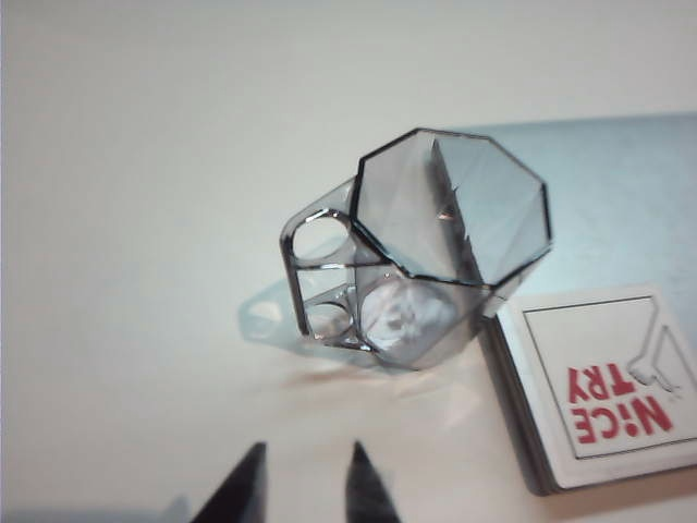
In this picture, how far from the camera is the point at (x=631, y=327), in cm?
26.3 cm
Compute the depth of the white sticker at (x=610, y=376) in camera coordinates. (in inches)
9.8 in
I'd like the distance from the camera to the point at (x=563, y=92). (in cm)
39.0 cm
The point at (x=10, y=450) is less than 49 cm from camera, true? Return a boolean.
true
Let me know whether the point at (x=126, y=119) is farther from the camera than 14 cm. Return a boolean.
true
